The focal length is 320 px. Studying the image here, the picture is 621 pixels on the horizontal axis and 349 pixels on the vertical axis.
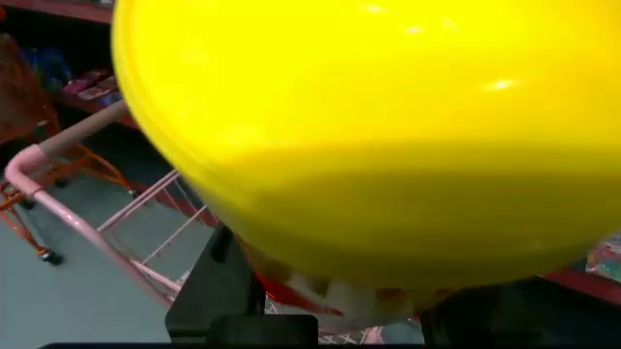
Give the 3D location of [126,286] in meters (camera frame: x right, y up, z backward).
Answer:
(-0.786, -0.443, -1.300)

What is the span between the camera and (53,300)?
1.305 meters

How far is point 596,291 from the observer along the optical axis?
69.5 centimetres

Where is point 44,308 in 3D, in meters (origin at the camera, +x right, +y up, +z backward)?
(-1.119, -0.529, -1.281)

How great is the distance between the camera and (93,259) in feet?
4.596

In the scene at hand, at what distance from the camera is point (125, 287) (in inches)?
51.32

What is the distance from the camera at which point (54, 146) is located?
1.613ft

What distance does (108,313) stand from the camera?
4.078 ft

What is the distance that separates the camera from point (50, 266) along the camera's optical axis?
1.372m

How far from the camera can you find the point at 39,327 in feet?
4.026

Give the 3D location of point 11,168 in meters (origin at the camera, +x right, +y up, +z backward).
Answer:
(-0.447, 0.019, -0.455)

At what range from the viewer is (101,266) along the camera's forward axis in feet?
4.525
